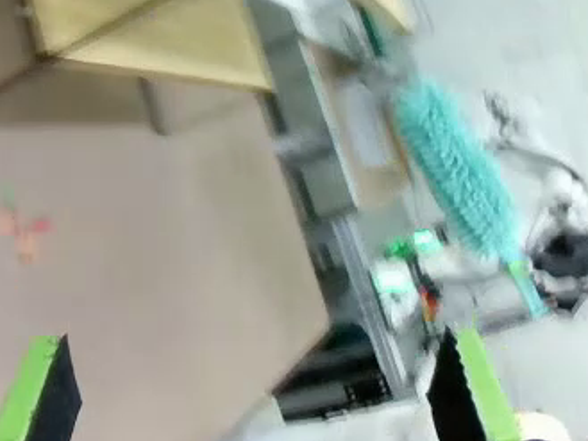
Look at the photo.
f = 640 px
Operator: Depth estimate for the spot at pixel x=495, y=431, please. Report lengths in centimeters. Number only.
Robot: 10.7
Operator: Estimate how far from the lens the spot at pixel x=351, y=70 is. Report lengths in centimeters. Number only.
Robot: 261.6
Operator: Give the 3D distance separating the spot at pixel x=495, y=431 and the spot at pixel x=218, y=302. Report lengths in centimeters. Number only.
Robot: 77.4
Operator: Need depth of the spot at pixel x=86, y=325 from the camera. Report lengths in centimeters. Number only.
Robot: 60.5
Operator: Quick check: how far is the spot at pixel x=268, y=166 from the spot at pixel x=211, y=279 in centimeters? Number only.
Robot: 39.1
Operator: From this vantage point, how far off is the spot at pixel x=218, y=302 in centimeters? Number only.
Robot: 86.5
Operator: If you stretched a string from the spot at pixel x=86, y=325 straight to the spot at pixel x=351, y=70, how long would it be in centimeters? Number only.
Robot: 218.3
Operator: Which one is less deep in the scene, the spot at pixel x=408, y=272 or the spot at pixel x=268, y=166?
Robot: spot at pixel x=268, y=166
